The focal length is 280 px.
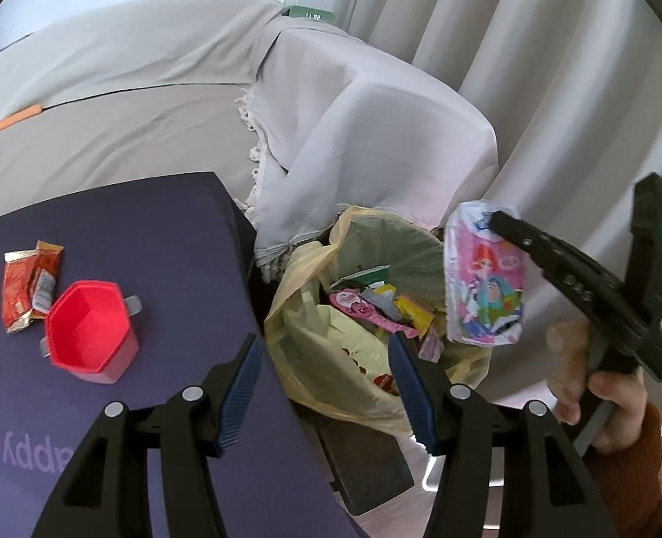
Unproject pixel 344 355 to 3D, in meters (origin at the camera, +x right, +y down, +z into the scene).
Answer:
(0.010, 0.062, 0.194)

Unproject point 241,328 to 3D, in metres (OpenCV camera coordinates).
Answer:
(-0.065, 0.043, 0.191)

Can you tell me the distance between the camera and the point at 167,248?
0.21 meters

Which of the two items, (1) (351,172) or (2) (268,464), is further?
(1) (351,172)

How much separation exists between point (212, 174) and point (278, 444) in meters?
0.29

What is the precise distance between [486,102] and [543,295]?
341 millimetres

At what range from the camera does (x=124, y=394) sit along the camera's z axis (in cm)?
13.0

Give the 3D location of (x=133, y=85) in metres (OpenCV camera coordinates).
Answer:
(-0.539, -0.512, 0.497)

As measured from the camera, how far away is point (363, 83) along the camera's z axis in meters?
0.25

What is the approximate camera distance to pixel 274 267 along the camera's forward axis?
0.35 metres

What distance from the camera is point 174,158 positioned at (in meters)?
0.35

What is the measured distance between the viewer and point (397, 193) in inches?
15.81

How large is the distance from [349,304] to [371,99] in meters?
0.22

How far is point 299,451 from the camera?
147 mm

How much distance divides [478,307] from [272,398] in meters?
0.17

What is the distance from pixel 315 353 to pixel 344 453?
0.30 m

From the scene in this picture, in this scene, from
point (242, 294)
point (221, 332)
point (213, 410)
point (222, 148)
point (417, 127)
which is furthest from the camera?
point (222, 148)

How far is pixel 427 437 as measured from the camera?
66 mm

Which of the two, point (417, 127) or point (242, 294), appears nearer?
point (242, 294)

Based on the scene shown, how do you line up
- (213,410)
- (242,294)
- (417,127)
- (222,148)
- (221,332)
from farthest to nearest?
(222,148) > (417,127) > (242,294) > (221,332) > (213,410)

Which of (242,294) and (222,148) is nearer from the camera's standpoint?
(242,294)

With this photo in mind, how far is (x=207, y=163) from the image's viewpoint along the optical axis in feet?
1.21

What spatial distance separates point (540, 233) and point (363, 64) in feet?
0.88
